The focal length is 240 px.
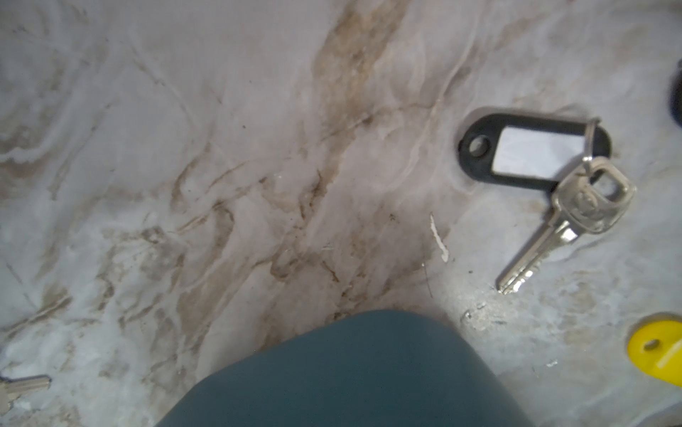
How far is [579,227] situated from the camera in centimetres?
8.6

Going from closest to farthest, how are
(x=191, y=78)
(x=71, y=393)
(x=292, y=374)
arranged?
(x=292, y=374), (x=191, y=78), (x=71, y=393)

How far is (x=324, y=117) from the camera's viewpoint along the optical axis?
0.301ft

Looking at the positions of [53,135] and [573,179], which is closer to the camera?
[573,179]

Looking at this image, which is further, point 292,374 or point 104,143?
point 104,143

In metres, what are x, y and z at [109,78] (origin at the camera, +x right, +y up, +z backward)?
(-0.094, 0.055, -0.099)

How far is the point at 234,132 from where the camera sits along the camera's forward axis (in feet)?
0.317

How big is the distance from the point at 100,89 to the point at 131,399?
0.468 feet

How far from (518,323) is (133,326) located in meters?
0.176

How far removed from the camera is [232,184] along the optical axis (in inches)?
3.95

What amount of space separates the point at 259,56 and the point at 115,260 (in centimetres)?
10.9

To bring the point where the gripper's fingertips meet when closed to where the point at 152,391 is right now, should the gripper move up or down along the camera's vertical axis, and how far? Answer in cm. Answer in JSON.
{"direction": "down", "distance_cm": 3.2}

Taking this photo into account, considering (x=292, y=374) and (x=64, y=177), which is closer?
(x=292, y=374)

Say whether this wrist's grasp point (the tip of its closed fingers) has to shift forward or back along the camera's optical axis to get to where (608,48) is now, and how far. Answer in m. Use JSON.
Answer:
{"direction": "back", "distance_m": 0.017}

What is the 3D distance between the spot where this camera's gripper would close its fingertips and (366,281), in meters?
0.030

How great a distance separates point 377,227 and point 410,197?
0.017 metres

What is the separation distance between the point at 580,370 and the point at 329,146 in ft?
0.433

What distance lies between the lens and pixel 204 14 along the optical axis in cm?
9.0

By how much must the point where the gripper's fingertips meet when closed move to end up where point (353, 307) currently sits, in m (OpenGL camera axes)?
(0.007, 0.016, -0.008)

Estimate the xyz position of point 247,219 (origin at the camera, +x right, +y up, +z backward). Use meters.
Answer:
(-0.038, 0.001, -0.102)

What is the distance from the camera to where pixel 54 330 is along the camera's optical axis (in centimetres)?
12.5

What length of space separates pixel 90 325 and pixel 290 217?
0.120 metres

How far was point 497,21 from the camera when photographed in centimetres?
8.0

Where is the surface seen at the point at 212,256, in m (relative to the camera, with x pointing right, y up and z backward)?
(-0.056, -0.014, -0.107)

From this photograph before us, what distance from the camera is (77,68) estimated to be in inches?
3.92

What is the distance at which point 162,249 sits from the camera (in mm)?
109

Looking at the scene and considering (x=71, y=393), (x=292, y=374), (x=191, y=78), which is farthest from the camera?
(x=71, y=393)
